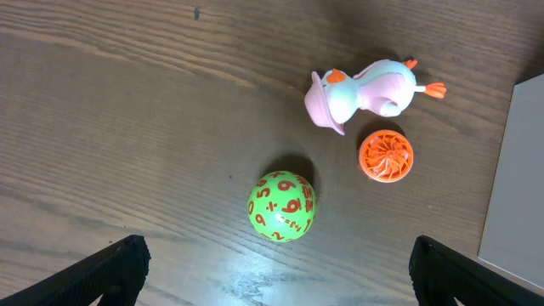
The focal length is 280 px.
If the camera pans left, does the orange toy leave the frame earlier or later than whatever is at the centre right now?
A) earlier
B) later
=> A)
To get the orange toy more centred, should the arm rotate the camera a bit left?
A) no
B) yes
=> A)
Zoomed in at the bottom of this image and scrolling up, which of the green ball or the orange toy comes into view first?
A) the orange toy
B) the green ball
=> B)
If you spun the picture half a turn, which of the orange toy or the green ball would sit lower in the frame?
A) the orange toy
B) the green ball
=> A)
